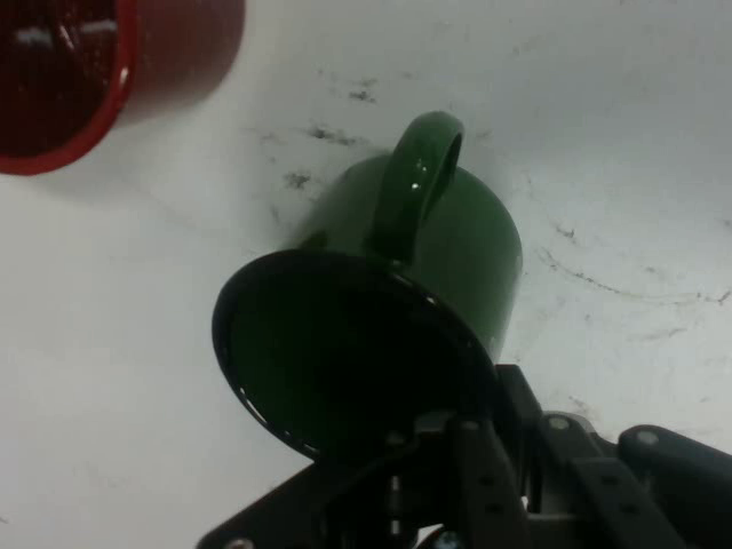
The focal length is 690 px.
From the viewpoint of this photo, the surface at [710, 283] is 0.27 m away.
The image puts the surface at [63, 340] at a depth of 0.36 m.
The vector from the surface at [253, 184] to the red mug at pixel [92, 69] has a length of 0.08 m.
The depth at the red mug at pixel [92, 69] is 0.28 m.
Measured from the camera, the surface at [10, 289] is 0.36 m away.
